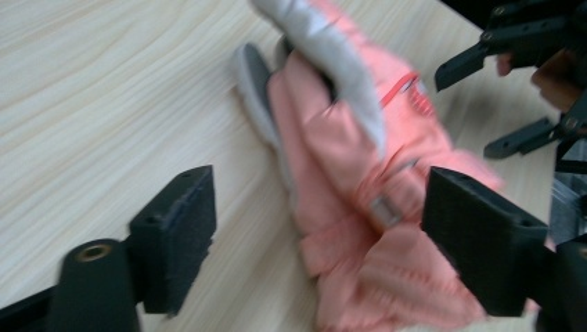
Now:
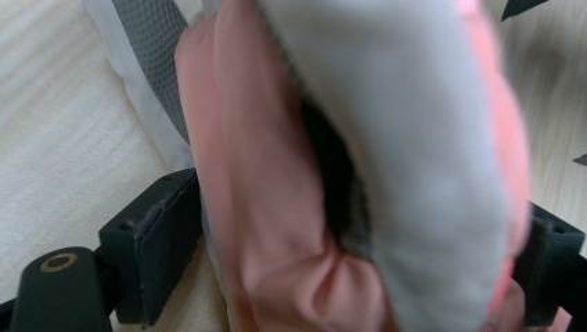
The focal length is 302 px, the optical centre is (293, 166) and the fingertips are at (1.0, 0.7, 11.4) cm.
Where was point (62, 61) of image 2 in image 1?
[214, 91]
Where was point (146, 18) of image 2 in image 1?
[254, 72]
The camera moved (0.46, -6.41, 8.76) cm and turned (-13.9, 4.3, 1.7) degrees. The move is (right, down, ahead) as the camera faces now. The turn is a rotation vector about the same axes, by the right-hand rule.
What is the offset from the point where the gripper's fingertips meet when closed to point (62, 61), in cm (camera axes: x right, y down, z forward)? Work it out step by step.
Same point in image 1: (214, 91)
Lens distortion: small
With the camera's turn undone = (214, 91) rotated by (13.9, -4.3, -1.7) degrees = (176, 7)
Disparity in x = 176 − 62 = 114 px
Pixels from centre = 176 − 293 = -117 px
Depth = (focal length × move right − pixels from centre × move ahead) ÷ disparity = (302 × 0.46 − (-117) × 8.76) ÷ 114 = (138.92 − (-1024.92)) ÷ 114 = 1163.84 ÷ 114 = 10.2 cm
Right of the camera = (x − centre x) × depth ÷ focal length = (62 − 293) × 10.2 ÷ 302 = -7.8 cm
Down from the camera = (y − centre y) × depth ÷ focal length = (61 − 166) × 10.2 ÷ 302 = -3.5 cm
From the fingertips = (right, down, depth) − fingertips = (-7.8, -3.5, 10.2) − (1.0, 0.7, 11.4) = (-8.8, -4.2, -1.2) cm
Would closing now pinch that exact spot? no
